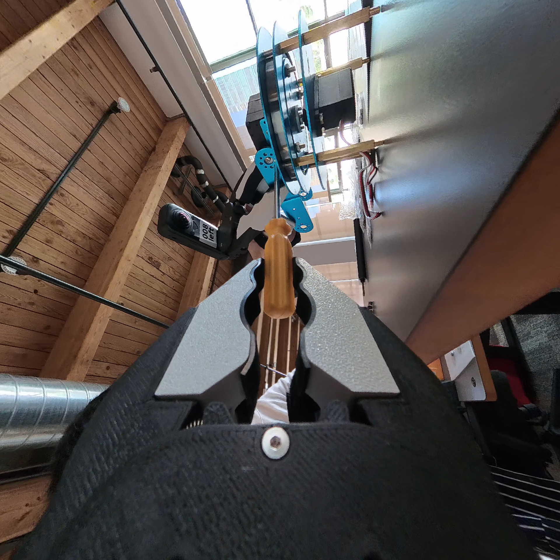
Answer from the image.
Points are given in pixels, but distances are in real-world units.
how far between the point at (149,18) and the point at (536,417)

4.56 m.

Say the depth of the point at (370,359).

0.07 m.

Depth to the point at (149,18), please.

2.46 m.

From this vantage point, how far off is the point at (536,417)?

1.23 m.

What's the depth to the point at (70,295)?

2.03 m.

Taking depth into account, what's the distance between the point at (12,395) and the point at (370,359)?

1.82 m.

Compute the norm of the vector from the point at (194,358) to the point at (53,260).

2.62 m.

